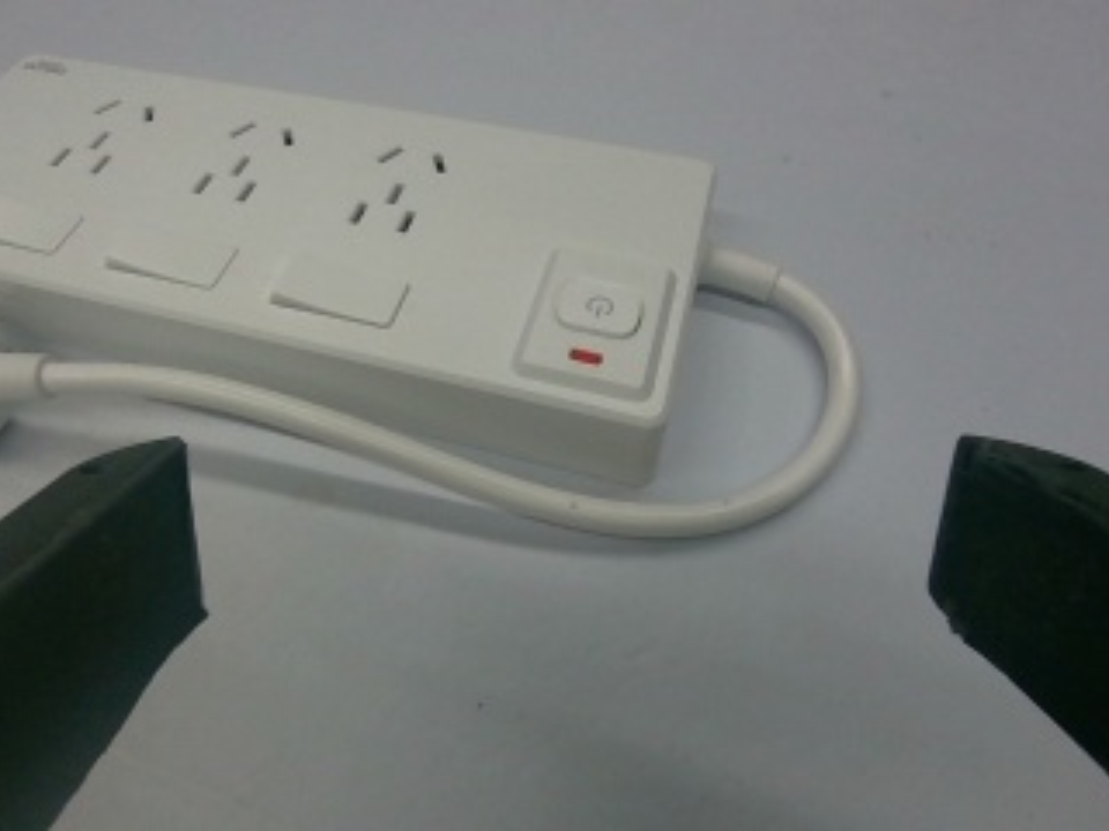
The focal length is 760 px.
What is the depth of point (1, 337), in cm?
19.4
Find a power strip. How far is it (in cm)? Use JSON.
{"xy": [424, 268], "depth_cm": 17.8}
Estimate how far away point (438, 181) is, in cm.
19.5
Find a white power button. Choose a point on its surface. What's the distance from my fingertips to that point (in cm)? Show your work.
Where the fingertips would meet: at (550, 458), depth: about 11.2 cm
White power button: at (601, 309), depth: about 16.6 cm
Forward = object depth - fingertip depth = 16.6 - 11.2 = 5.4 cm
Right of the fingertips: about 1.5 cm
Down from the fingertips: about -3.0 cm
Total distance = sqrt(forward^2 + right^2 + down^2) = sqrt(5.4^2 + 1.5^2 + (-3.0)^2) = 6.4 cm
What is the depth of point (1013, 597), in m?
0.080
